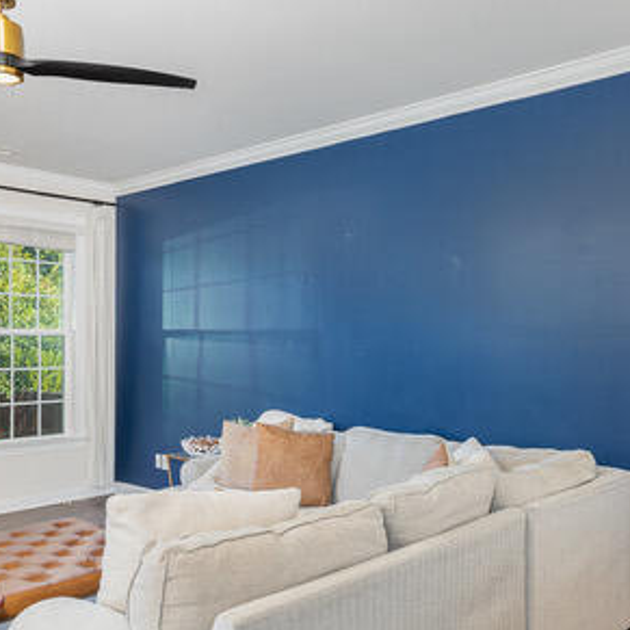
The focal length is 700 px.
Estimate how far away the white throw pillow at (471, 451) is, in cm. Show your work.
Endpoints: (449, 451), (490, 451)
Physical size ≈ 19.9 cm
Apparent size = 490 - 449 = 41 px
Distance from the camera = focal length · physical size / apparent size = 700 · 19.9 / 41 = 339.8 cm
